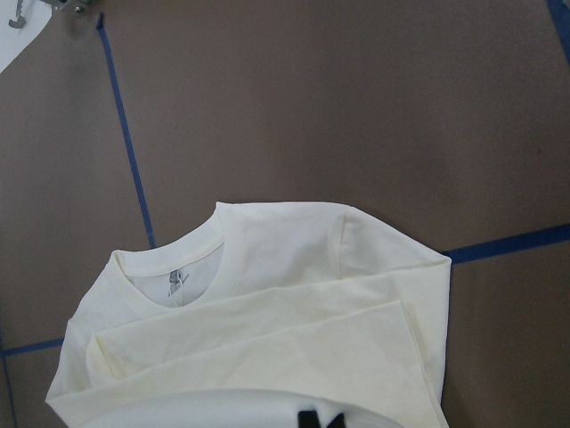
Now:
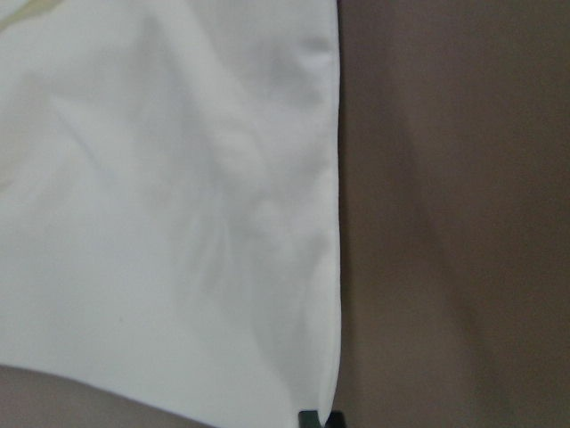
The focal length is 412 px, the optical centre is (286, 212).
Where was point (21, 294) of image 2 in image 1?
out of view
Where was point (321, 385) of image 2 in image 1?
out of view
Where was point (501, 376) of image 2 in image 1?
out of view
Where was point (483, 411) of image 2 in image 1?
out of view
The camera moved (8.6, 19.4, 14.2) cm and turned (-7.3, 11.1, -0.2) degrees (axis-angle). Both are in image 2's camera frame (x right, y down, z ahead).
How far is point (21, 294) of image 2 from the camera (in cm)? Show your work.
Same point in image 1: out of view, so can't triangulate
Estimated depth: about 25.3 cm
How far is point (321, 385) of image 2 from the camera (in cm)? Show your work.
Same point in image 1: out of view, so can't triangulate
Estimated depth: about 17.9 cm
